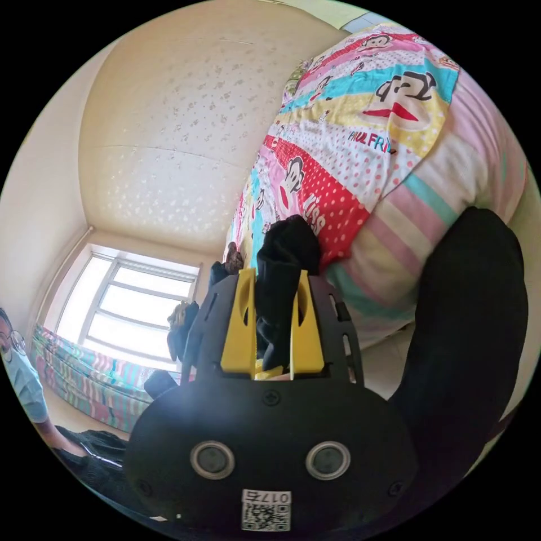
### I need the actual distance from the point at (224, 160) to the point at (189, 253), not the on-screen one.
approx 1.55 m

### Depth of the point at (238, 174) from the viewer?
Roughly 1.65 m from the viewpoint.

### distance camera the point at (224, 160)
The point at (224, 160) sits about 1.49 m away.

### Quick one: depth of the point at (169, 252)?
Estimated at 2.23 m.

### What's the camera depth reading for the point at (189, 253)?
About 2.40 m.

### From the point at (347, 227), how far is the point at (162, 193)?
Roughly 2.34 m.

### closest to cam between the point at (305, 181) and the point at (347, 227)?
Should be the point at (347, 227).

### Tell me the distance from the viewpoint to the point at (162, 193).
Looks like 1.64 m.

